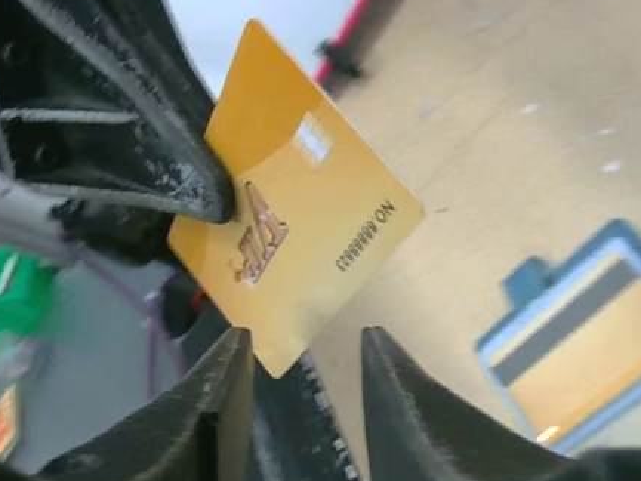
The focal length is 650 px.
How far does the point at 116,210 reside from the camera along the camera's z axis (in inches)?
19.67

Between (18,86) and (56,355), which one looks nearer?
(18,86)

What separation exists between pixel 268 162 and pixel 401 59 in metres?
0.375

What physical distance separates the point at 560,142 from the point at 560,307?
0.334ft

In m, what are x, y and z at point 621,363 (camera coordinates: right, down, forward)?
(0.133, 0.055, 0.283)

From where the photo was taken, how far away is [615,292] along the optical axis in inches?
11.64

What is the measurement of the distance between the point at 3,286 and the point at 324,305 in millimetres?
893

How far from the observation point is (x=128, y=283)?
0.727 metres

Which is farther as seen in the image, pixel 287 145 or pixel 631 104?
pixel 631 104

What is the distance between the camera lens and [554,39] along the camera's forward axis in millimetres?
390

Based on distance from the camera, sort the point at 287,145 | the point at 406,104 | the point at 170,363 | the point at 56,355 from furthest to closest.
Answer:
the point at 56,355
the point at 170,363
the point at 406,104
the point at 287,145

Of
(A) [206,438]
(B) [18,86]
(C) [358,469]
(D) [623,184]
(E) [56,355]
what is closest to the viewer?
(A) [206,438]

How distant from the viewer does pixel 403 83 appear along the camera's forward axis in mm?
483

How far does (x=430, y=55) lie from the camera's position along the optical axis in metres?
0.472

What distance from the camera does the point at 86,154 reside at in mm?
189

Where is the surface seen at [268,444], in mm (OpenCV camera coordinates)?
(-38, 149, 460)

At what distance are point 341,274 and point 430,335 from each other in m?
0.258

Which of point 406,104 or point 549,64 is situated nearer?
point 549,64

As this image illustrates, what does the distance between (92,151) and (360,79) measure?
370 mm

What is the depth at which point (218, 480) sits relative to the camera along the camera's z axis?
9.2cm

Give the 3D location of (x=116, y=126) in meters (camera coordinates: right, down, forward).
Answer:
(-0.055, -0.030, 0.173)

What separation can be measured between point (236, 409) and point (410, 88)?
400mm

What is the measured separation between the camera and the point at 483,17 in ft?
1.450
